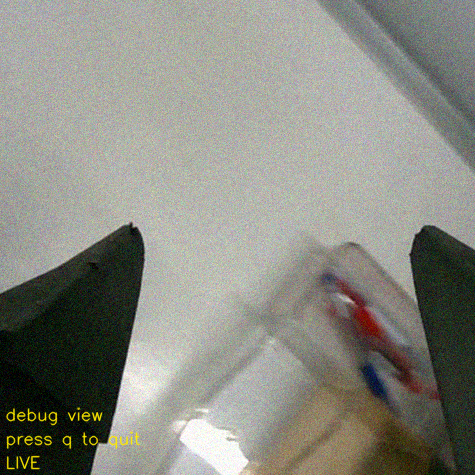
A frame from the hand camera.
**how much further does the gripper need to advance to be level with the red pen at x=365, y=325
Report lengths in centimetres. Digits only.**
10.9

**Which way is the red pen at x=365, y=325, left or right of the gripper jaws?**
right

